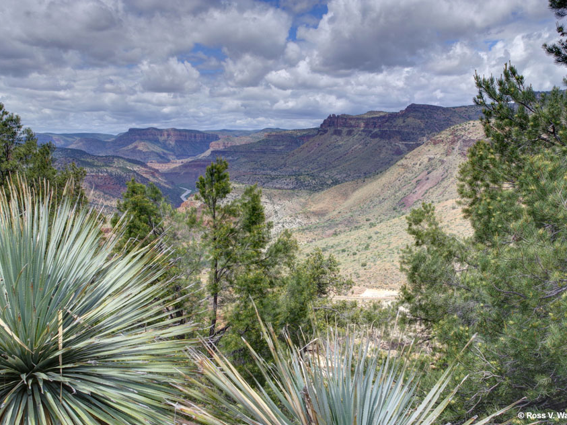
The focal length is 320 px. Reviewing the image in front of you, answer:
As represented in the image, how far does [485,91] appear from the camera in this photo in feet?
20.6

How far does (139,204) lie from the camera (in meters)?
9.07

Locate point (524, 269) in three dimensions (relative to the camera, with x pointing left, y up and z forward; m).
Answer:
(-2.92, -0.69, 3.85)

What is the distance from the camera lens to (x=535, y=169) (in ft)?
14.5

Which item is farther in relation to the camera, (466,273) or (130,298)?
(466,273)

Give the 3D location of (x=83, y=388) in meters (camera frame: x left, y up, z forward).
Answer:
(1.55, -1.37, 2.53)

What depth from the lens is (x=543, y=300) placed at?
151 inches

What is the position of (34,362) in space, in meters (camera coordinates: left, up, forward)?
(1.95, -1.17, 2.55)

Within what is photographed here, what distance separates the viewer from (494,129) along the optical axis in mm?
6590

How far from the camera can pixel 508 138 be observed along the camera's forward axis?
6.28 meters

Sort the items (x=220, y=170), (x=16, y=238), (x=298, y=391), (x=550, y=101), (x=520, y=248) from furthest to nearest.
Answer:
1. (x=220, y=170)
2. (x=550, y=101)
3. (x=520, y=248)
4. (x=16, y=238)
5. (x=298, y=391)

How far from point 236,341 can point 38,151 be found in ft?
28.6

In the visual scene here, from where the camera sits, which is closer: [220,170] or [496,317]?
[496,317]

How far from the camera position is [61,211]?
3.61m

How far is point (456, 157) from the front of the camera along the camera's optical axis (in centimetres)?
6347

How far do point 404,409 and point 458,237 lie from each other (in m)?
6.88

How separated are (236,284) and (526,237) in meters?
6.12

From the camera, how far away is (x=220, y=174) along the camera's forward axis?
8.77 meters

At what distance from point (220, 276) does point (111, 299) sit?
5737mm

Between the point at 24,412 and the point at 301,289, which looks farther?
the point at 301,289

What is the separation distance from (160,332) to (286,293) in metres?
5.87

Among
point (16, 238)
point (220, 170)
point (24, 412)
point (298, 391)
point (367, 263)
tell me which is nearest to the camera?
point (298, 391)

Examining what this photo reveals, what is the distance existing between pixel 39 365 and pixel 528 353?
4635mm
